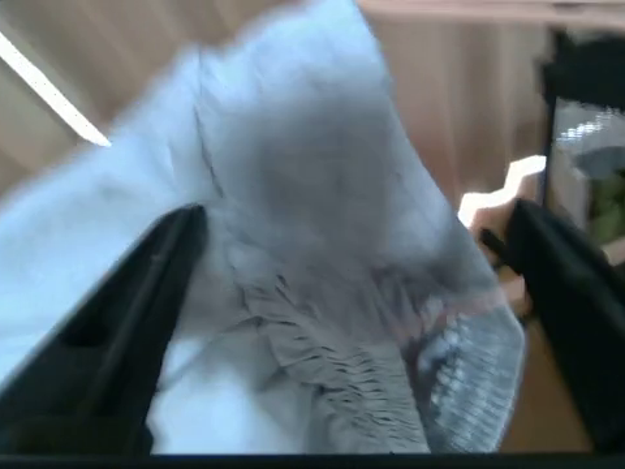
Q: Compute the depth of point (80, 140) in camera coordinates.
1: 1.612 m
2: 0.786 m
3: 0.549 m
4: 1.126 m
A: 3
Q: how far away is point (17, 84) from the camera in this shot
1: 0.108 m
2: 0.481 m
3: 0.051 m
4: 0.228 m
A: 2
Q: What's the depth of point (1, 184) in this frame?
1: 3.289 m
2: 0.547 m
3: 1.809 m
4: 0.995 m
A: 2
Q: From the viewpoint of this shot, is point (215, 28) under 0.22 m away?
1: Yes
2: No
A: 2
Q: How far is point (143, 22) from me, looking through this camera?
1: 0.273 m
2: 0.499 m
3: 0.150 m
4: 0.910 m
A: 2
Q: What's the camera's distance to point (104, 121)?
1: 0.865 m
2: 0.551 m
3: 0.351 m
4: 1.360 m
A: 2
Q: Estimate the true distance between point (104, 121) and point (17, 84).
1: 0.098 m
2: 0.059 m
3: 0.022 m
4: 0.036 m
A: 1
